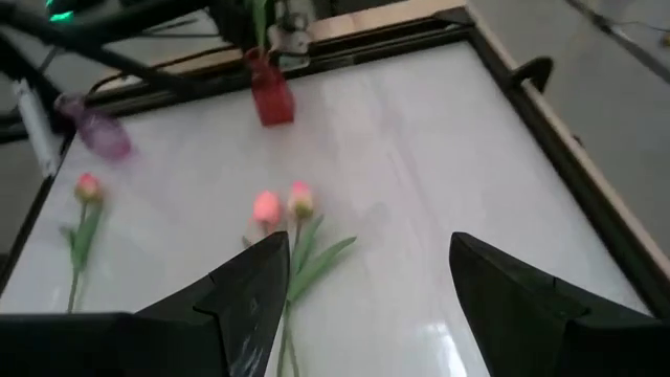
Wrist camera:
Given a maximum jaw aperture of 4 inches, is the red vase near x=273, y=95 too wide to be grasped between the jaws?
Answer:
No
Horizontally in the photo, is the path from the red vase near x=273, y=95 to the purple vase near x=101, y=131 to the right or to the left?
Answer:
Left
